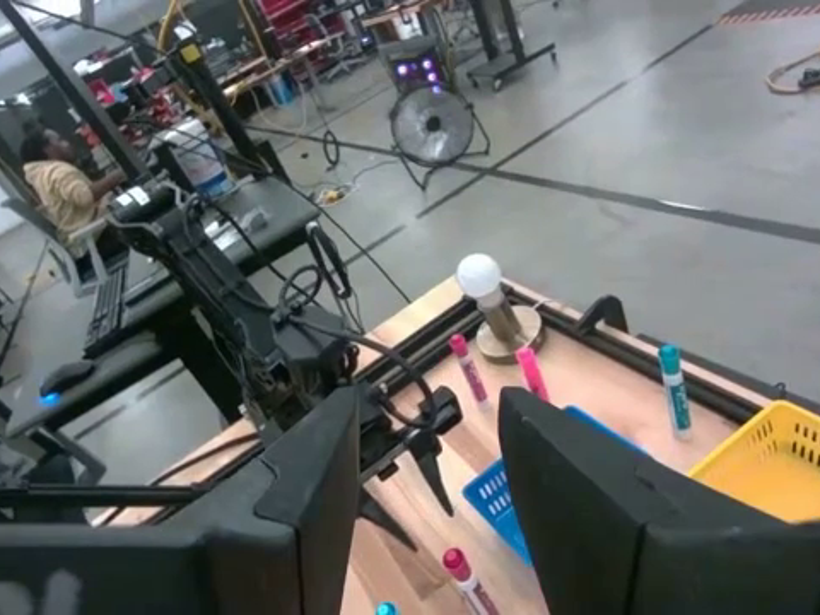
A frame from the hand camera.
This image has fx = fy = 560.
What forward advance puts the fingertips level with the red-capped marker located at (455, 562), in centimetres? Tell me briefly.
About 24.3 centimetres, forward only.
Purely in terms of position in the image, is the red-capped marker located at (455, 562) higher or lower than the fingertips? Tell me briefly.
The red-capped marker located at (455, 562) is lower in the image.
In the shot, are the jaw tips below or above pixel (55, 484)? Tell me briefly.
The jaw tips appear above pixel (55, 484) in the shot.
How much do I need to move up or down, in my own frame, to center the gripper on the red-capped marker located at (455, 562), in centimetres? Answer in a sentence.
Nudge it 28.6 centimetres down.
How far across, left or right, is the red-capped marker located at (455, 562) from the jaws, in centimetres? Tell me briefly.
Maybe 5.2 centimetres to the right.
